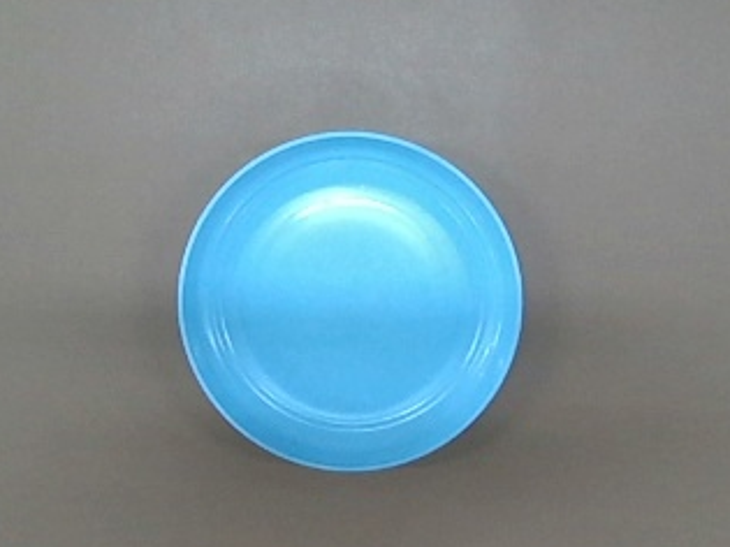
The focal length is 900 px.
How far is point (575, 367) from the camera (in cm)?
54.1
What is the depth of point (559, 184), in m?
0.530
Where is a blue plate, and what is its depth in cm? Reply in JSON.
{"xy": [348, 272], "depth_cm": 53.1}
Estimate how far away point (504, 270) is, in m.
0.514
